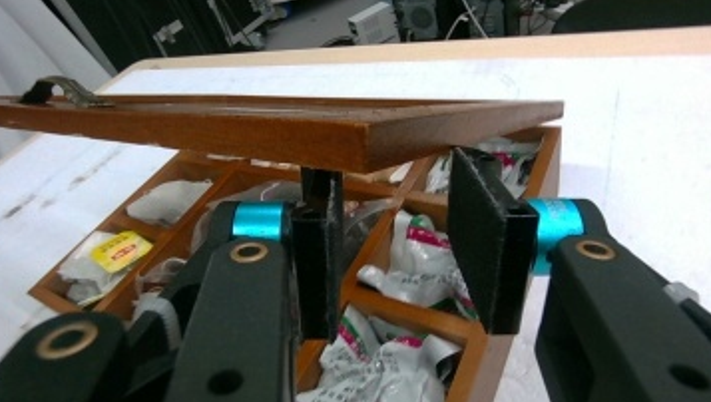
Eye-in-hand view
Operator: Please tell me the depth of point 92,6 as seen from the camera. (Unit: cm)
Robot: ~173.0 centimetres.
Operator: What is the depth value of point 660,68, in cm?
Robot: ~32.3 centimetres.
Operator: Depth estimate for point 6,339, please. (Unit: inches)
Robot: ~12.3 inches.
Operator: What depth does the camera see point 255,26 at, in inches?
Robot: ~100.0 inches.
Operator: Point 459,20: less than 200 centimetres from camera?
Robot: Yes.
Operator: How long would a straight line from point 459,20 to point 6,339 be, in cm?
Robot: ~159.7 centimetres.
